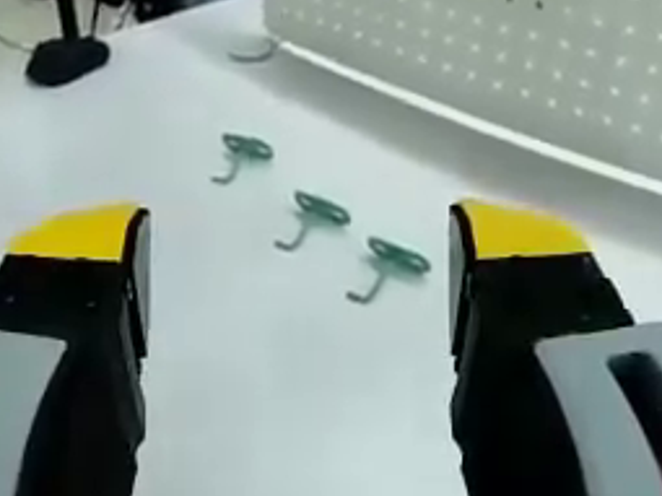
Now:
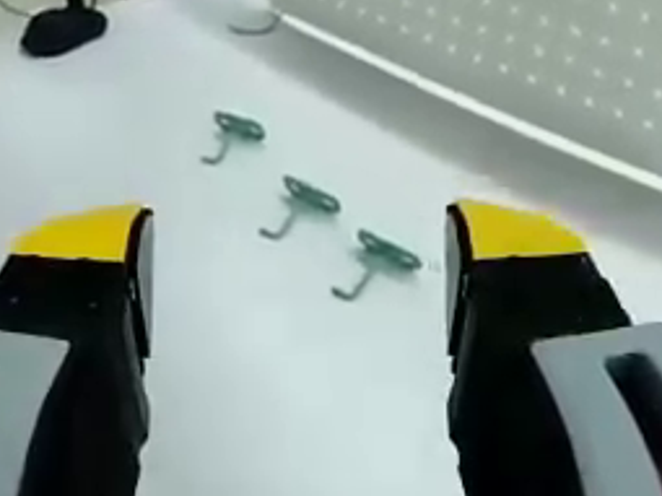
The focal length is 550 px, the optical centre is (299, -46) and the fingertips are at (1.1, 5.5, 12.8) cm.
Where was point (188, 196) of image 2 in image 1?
[201, 212]
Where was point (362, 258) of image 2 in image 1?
[373, 264]
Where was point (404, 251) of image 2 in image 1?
[414, 254]
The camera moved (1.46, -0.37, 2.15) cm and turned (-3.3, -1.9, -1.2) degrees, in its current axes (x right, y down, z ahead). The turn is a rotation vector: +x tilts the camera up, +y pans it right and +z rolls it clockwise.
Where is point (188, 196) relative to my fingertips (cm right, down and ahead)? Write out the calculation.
Match in image 1: (201, 212)
Lens distortion: noticeable, but triangulation still works here
Without the rotation = (201, 212) rotated by (3.3, 1.9, 1.2) degrees = (217, 171)
Shift in x = 217 - 188 = 29 px
Pixels from centre = 217 - 299 = -82 px
Depth = (focal length · move right - pixels from centre · move ahead) / shift = (550 · 1.46 - (-82) · 2.15) / 29 = (803 - (-176.3)) / 29 = 979.3 / 29 = 33.8 cm
Right of the camera ≈ -7.4 cm
Down from the camera ≈ 16.2 cm
Offset = (right, down, depth) - fingertips = (-7.4, 16.2, 33.8) - (1.1, 5.5, 12.8) = (-8.5, 10.7, 21.0) cm
Between the fingers? no
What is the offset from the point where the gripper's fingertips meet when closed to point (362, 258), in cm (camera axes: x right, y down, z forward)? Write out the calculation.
Match in image 1: (373, 264)
Lens distortion: too large to triangulate
Estimated depth ≈ 29.4 cm
Right of the camera ≈ 3.8 cm
Down from the camera ≈ 18.3 cm
Offset = (right, down, depth) - fingertips = (3.8, 18.3, 29.4) - (1.1, 5.5, 12.8) = (2.7, 12.8, 16.6) cm
Between the fingers? no
